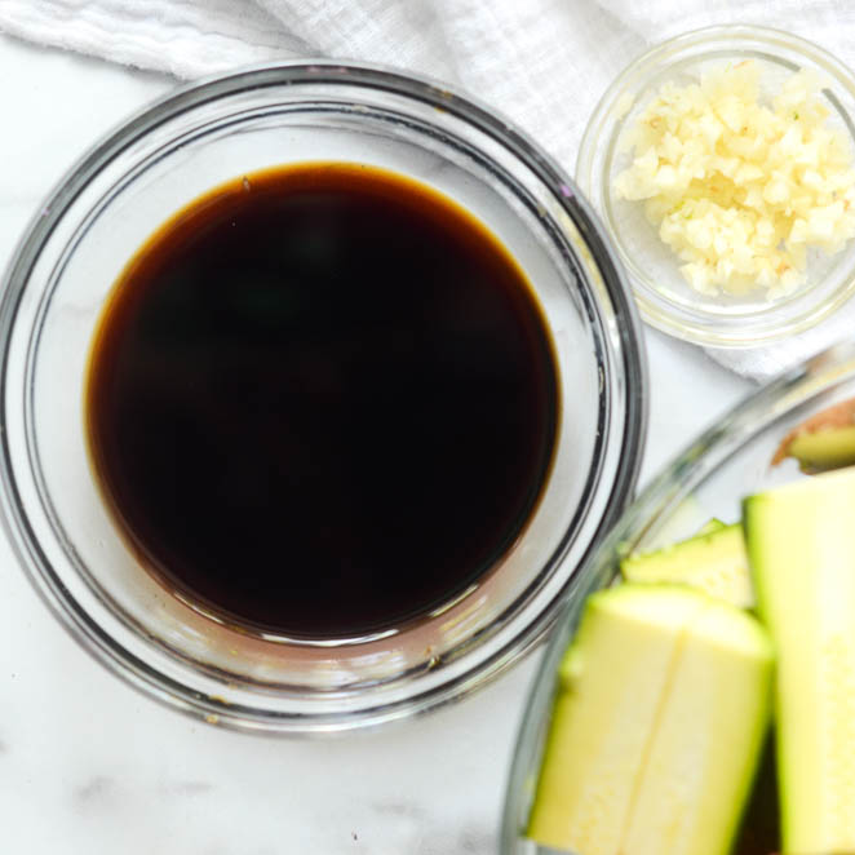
For my lab report, what is the width of the small glass bowl located at (84, 284)? 0.121 meters
Wider than 0.1 meters? I mean the minced garlic. Yes or no? No
Let's figure out how wide the dark brown sauce located at (322, 401) is. 0.086 meters
Estimate the distance between the camera and the small glass bowl located at (84, 284). 0.341 meters
How far does the glass bowl rim of small bowl located at (563, 230) lie from the point of view of this shot? 0.325 meters
